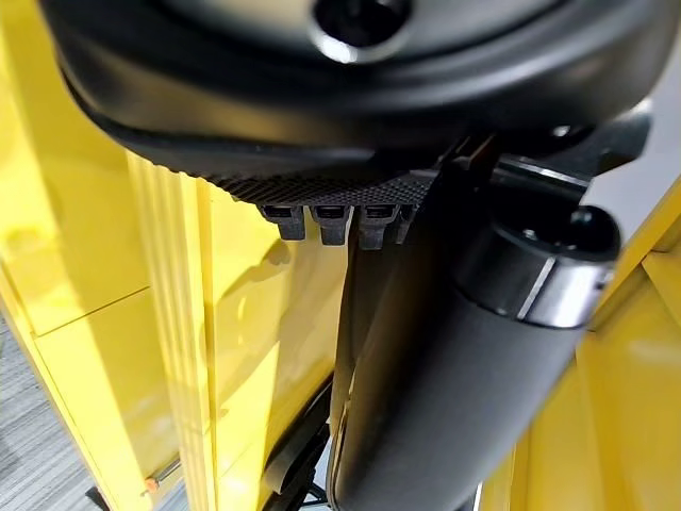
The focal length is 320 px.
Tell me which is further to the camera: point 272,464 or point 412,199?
point 272,464

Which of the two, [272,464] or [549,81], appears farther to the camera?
[272,464]

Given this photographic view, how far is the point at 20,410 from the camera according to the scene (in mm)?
753

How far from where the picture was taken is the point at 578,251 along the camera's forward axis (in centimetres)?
4.8

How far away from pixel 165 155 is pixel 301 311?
14.01 inches

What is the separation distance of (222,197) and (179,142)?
0.15 m

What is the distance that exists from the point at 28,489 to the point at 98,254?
0.82 metres

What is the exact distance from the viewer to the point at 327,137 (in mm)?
53

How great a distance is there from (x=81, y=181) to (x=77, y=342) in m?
0.31

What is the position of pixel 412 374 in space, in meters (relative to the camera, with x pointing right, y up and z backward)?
(0.011, -0.021, -0.065)

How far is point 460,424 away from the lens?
0.07m

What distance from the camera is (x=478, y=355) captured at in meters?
0.06

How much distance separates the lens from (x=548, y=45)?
0.127ft

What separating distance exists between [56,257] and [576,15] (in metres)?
0.68

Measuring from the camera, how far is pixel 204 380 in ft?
0.98

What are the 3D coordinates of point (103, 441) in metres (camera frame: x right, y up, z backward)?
(-0.595, -0.407, -0.753)

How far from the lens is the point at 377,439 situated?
3.05 inches

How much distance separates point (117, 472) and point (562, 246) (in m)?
1.17

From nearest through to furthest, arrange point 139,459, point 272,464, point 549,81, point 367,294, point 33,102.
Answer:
point 549,81 → point 367,294 → point 33,102 → point 272,464 → point 139,459

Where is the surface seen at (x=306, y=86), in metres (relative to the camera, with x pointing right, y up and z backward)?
(-0.007, 0.026, -0.046)

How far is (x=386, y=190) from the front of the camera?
0.278ft

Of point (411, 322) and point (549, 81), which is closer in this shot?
point (549, 81)

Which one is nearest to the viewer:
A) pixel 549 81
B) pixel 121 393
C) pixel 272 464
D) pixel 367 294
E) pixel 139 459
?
pixel 549 81
